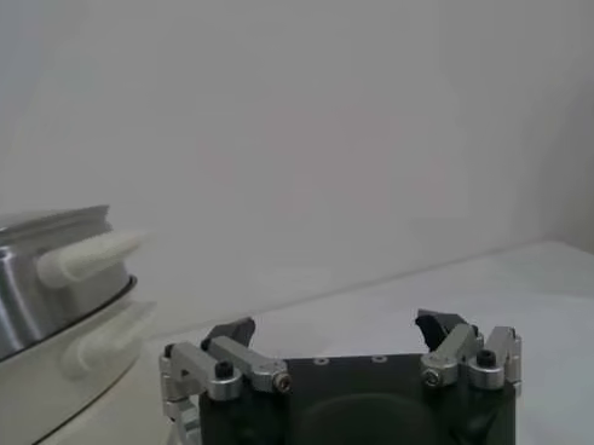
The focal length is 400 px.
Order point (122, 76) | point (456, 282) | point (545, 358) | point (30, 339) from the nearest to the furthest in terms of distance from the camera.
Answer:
point (30, 339) → point (545, 358) → point (456, 282) → point (122, 76)

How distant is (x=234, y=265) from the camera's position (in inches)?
24.98

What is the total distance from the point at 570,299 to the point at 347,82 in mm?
390

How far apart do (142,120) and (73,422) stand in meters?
0.442

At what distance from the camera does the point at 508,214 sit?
59.2 centimetres

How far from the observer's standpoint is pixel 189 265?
640 millimetres

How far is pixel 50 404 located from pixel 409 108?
527 mm

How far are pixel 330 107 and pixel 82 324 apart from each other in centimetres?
42.7

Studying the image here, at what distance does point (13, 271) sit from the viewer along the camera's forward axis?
259mm

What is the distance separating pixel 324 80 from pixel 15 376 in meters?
0.487

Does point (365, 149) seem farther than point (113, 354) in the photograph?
Yes

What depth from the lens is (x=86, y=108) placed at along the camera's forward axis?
1.992 feet

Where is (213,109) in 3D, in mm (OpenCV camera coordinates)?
(-121, -165, 592)

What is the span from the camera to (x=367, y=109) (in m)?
0.574

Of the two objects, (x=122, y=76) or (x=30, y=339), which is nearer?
(x=30, y=339)

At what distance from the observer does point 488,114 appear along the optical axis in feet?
1.848

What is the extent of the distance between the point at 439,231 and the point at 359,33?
0.311m

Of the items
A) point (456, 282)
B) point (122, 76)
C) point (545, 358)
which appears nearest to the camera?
point (545, 358)

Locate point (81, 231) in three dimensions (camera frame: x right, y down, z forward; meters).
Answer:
(-0.168, 0.007, 0.319)

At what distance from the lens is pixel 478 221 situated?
597mm

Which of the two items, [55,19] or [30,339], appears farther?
[55,19]

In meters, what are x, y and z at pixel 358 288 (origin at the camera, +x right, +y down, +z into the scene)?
(0.098, 0.103, 0.621)

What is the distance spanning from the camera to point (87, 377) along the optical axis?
0.927ft
